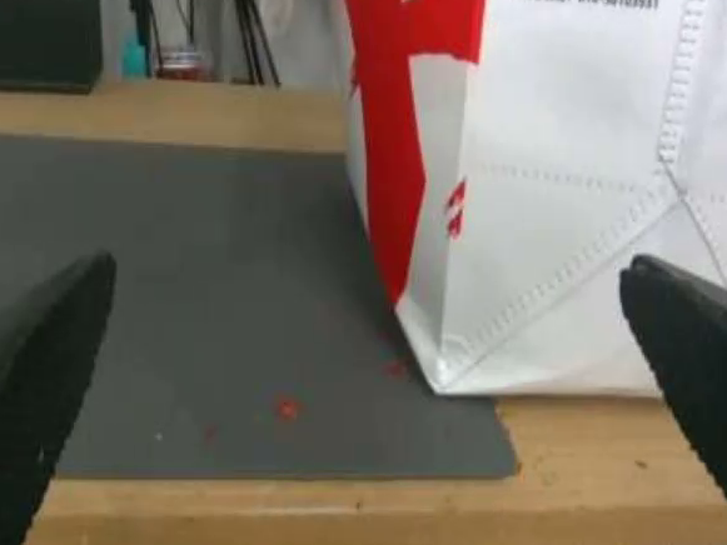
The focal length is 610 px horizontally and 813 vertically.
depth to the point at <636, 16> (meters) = 0.270
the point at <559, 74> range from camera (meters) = 0.278
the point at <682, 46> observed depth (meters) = 0.274
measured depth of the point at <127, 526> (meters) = 0.244
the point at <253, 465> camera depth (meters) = 0.271
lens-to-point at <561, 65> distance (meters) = 0.277
